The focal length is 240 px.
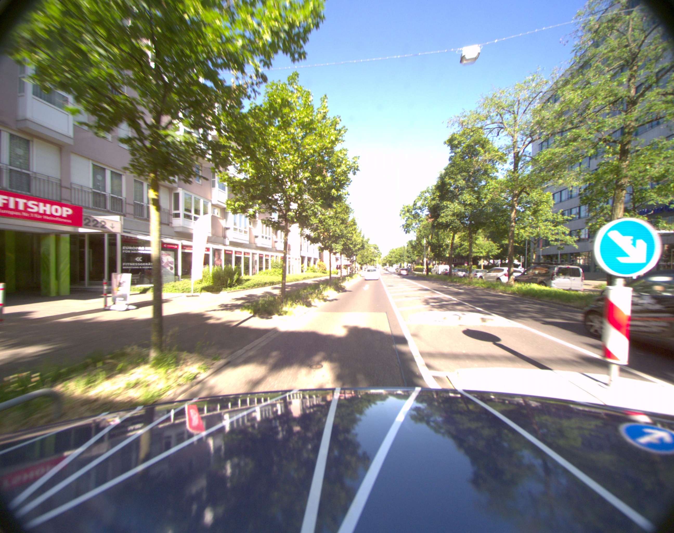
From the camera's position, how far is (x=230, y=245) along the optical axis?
21.5 metres

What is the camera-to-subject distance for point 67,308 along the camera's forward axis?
316 inches

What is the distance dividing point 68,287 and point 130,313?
629 centimetres

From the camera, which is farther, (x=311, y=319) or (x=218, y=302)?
(x=218, y=302)

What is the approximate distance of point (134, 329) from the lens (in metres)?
5.74

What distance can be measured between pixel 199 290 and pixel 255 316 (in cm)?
567

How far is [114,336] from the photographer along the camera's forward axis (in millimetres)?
5200

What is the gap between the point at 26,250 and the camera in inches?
546

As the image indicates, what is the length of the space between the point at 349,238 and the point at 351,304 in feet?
39.1

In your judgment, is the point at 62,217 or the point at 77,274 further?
the point at 77,274

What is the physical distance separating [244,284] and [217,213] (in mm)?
9580

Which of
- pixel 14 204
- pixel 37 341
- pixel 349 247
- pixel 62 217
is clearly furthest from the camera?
pixel 349 247

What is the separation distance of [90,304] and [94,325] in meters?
3.95

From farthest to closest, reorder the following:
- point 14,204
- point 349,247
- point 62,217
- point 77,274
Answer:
point 349,247, point 77,274, point 62,217, point 14,204

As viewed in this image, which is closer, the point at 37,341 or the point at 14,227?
the point at 37,341

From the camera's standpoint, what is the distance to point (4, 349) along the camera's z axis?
4.28 m

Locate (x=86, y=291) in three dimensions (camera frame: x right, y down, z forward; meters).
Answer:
(-12.39, 1.08, 11.67)

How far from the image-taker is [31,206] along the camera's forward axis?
706 cm

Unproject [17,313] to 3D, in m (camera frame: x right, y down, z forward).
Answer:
(-9.58, 1.33, 7.07)

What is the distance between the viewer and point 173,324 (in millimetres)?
6288

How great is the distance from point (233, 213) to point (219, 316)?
3940mm

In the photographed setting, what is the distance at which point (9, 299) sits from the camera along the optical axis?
9.54m

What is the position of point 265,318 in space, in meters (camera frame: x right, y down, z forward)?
(-2.23, 1.50, 7.26)
